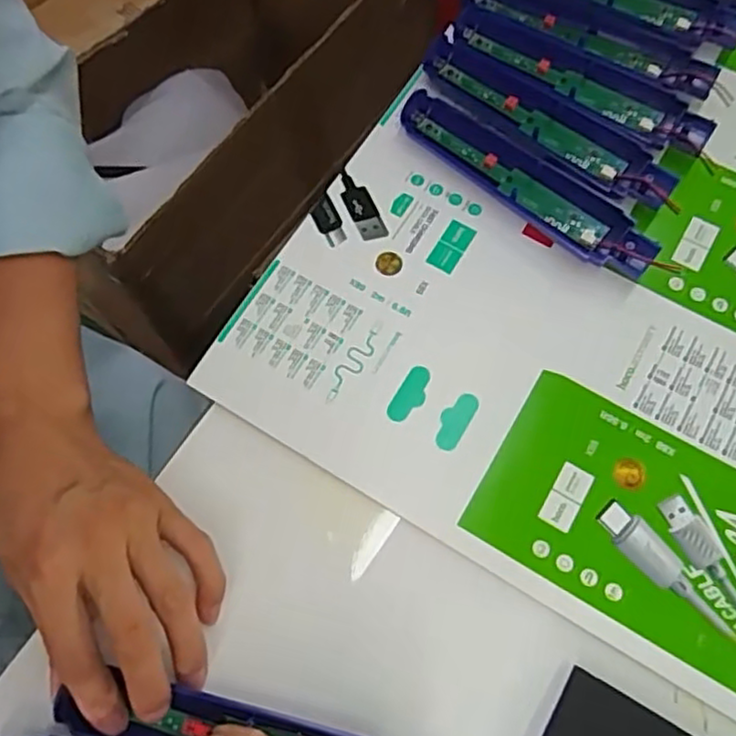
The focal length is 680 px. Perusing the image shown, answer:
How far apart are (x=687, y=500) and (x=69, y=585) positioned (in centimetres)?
30.6

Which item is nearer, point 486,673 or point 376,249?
point 486,673

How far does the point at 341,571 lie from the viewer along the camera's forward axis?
35.8 cm

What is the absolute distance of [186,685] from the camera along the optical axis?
0.322 meters

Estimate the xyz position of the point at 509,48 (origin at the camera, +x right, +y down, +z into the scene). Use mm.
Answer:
(93, -208, 445)

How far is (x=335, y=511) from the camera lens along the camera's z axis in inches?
14.29

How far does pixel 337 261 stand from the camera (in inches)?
15.84

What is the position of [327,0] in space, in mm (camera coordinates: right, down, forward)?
(-64, -576, 1068)

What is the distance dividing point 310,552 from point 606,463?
0.166 m

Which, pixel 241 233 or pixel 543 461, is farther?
pixel 241 233

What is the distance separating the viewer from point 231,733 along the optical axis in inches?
12.20

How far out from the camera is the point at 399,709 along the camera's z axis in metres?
0.331

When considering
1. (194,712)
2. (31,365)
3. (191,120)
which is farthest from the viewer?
(191,120)

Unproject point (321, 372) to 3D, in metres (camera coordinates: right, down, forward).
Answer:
(-0.026, 0.002, 0.381)

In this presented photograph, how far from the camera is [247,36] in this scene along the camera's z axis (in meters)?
1.224

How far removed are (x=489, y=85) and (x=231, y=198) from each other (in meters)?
0.415

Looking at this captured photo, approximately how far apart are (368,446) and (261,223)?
19.25 inches

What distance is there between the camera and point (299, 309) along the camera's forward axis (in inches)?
15.41

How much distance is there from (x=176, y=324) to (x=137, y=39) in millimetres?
798

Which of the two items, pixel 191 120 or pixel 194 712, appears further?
pixel 191 120

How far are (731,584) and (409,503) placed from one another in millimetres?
168

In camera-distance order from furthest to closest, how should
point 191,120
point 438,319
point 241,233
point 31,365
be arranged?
point 191,120, point 241,233, point 438,319, point 31,365

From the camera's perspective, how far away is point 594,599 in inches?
13.52
